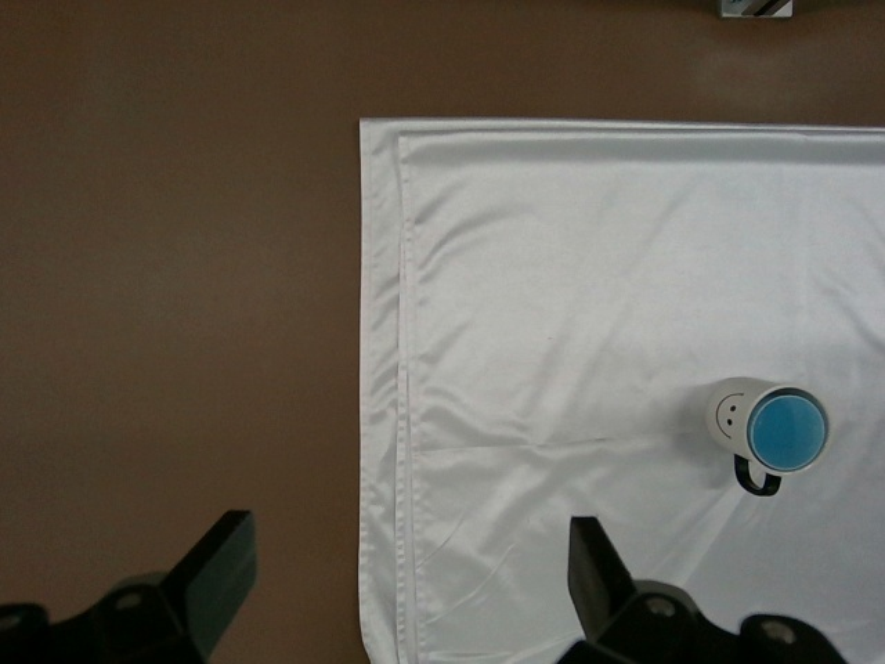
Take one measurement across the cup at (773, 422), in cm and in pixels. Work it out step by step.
Real span ≈ 9.9 cm
Edges: (728, 449), (816, 397)
Span in pixels = √((816 − 728)² + (449 − 397)²) = 102 px
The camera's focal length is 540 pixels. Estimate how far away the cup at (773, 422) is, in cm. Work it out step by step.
Depth = focal length × real span ÷ span in pixels = 540 × 9.9 ÷ 102 = 52.4 cm
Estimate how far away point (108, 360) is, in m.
0.599
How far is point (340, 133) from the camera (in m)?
0.595
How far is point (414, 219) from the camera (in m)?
0.600
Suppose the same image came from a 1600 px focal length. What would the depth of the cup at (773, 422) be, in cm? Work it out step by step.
Depth = focal length × real span ÷ span in pixels = 1600 × 9.9 ÷ 102 = 155.3 cm
